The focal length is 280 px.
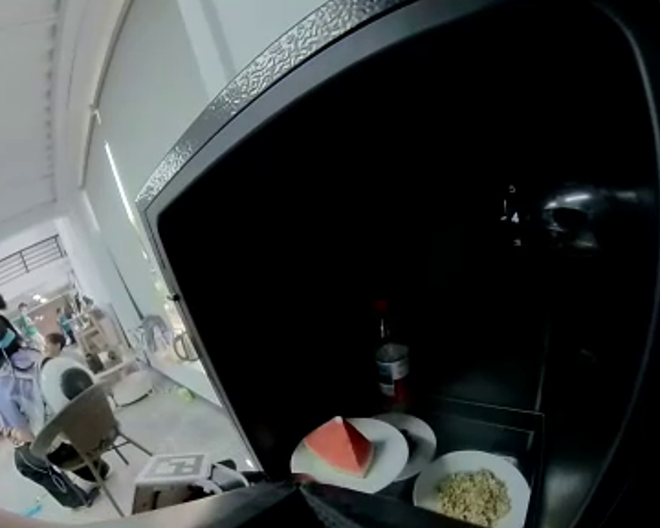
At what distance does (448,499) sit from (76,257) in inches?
203.72

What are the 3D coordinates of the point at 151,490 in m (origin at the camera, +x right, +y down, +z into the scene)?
(-0.149, 0.179, 0.148)

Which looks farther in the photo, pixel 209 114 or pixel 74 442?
pixel 74 442

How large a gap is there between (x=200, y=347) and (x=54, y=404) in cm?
118.2

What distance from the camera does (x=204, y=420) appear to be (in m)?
1.550

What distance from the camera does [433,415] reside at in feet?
1.416

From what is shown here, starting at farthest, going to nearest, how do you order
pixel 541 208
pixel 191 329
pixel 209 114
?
pixel 191 329, pixel 209 114, pixel 541 208

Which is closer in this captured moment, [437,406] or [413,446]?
[413,446]

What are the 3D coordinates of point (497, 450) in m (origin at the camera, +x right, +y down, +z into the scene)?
(0.297, 0.291, 0.364)

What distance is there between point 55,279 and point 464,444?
5.836 metres

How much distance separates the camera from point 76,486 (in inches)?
33.17

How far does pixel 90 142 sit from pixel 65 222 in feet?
7.794

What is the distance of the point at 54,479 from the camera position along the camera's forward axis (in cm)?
74.1

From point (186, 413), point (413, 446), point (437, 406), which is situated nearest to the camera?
point (413, 446)

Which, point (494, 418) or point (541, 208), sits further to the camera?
point (494, 418)

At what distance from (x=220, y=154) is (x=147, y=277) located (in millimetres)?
2326

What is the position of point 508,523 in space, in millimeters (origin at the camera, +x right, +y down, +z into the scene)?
(218, 271, 197)

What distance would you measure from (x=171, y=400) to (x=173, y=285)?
236.8 centimetres

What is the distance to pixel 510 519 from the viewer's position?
20.0cm

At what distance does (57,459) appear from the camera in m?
0.734

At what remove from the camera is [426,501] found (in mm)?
257

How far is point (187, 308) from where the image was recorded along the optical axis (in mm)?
251

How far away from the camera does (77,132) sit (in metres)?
1.963
